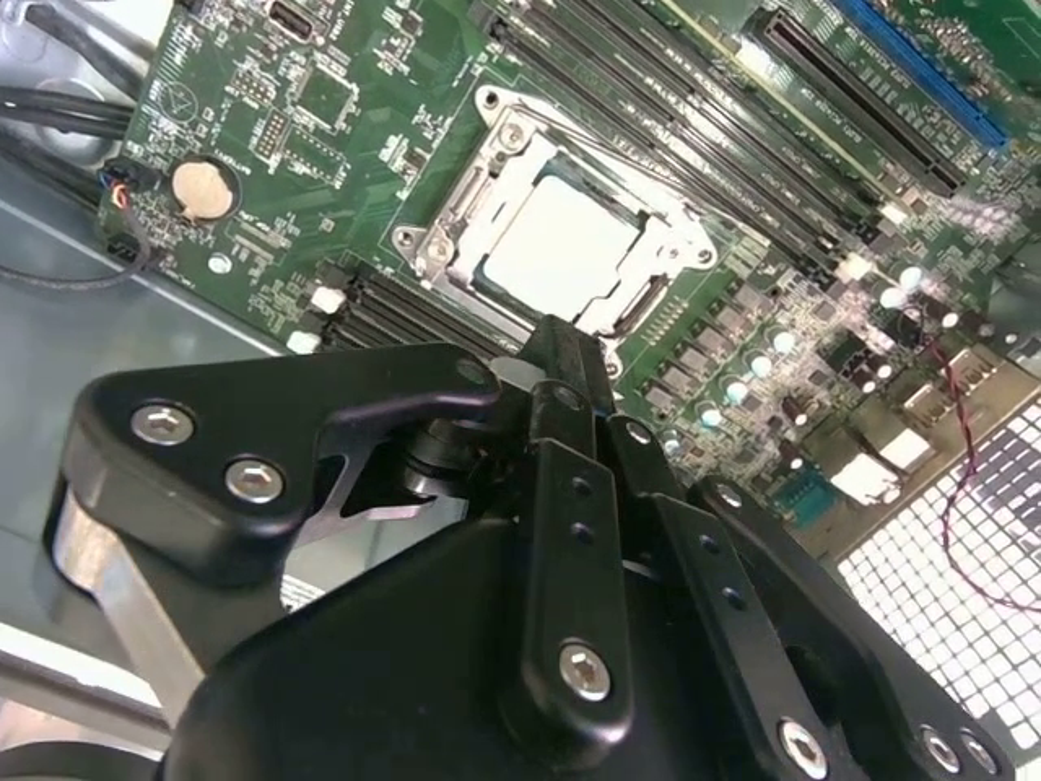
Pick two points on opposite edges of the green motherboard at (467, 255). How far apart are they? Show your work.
Physical size ≈ 32.1 cm
Edges: (163, 255), (1014, 255)
Apparent size = 1014 - 163 = 851 px
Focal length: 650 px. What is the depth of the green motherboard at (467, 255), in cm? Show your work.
Distance from the camera = focal length × physical size / apparent size = 650 × 32.1 / 851 = 24.5 cm
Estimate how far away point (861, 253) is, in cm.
22.2
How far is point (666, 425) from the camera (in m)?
0.277
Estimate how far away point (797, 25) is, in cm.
19.9
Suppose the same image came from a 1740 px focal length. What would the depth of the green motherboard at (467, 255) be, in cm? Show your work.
Distance from the camera = focal length × physical size / apparent size = 1740 × 32.1 / 851 = 65.6 cm
